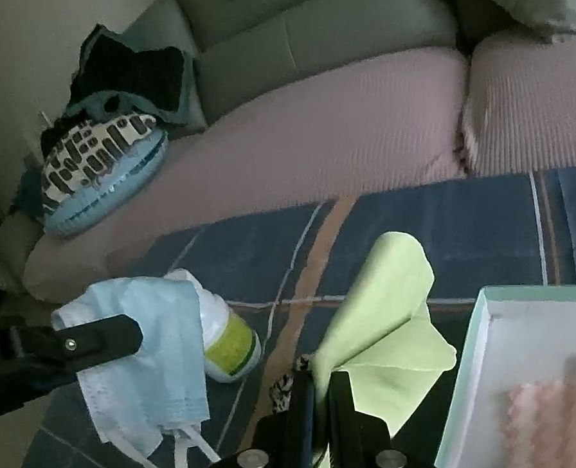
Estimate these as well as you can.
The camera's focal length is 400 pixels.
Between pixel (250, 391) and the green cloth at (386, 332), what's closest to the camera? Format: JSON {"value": "green cloth at (386, 332)"}
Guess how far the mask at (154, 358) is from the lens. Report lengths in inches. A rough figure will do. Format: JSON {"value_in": 6}
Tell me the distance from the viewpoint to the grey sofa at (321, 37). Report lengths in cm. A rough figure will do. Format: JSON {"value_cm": 89}
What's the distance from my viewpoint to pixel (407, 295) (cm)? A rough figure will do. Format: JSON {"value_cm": 15}
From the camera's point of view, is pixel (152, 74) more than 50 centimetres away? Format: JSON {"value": true}
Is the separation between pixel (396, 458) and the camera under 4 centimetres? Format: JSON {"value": false}
